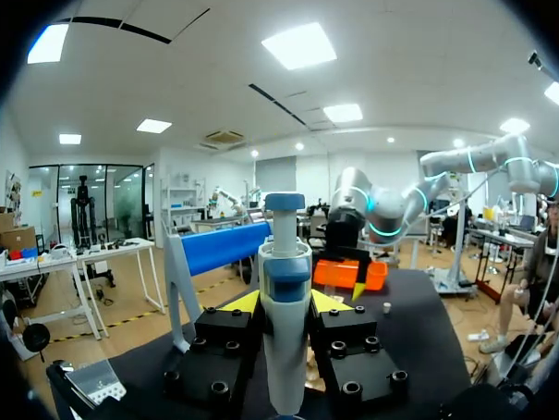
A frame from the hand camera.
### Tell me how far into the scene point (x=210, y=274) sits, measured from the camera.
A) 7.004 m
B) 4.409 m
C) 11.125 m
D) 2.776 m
D

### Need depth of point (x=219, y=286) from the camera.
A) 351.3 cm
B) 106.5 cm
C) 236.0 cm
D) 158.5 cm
C

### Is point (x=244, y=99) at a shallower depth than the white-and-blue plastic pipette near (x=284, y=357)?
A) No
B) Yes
A

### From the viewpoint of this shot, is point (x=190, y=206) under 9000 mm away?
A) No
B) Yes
B

